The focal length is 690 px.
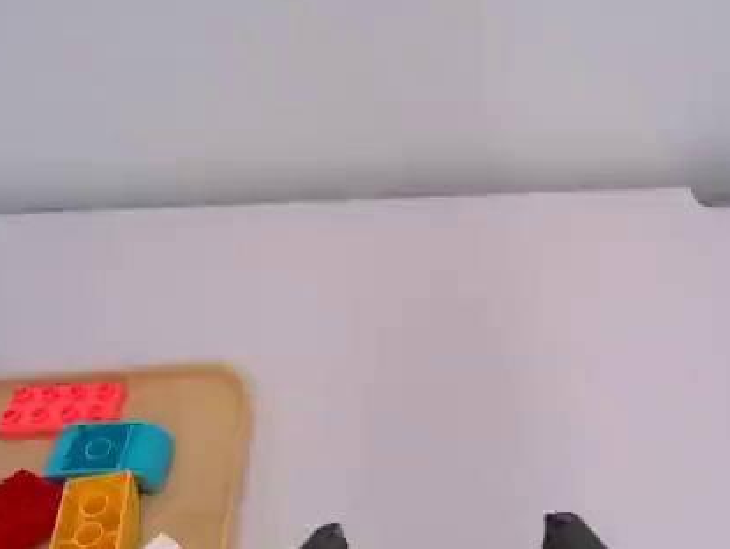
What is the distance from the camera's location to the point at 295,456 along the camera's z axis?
0.383 meters

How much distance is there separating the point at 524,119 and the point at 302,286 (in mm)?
223

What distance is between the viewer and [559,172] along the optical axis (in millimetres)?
571

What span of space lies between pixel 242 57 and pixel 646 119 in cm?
31.7

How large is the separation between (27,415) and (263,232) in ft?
0.684

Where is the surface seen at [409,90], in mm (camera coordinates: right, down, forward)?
(36, -141, 536)

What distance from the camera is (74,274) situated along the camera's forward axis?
52.8 cm

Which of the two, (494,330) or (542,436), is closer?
(542,436)

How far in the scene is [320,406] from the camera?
0.408 meters

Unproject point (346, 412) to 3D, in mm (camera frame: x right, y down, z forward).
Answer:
(-10, 80, 402)

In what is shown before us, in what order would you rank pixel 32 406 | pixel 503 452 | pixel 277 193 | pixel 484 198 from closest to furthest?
pixel 503 452 → pixel 32 406 → pixel 484 198 → pixel 277 193

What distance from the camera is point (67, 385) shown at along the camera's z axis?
43.2 centimetres

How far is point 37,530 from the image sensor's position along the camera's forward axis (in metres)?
0.345

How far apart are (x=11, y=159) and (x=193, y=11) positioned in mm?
208

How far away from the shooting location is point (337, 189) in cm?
59.5

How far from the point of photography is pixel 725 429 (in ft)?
1.188

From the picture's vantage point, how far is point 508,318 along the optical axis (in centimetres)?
44.6

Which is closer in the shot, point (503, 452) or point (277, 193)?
point (503, 452)

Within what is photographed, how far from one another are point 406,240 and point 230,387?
174mm

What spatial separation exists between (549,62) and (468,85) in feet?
0.208

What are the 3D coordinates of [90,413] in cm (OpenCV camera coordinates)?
(-15.4, 7.9, 40.6)

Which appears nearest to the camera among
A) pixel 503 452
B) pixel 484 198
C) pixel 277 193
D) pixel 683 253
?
pixel 503 452

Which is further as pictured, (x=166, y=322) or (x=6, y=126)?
(x=6, y=126)
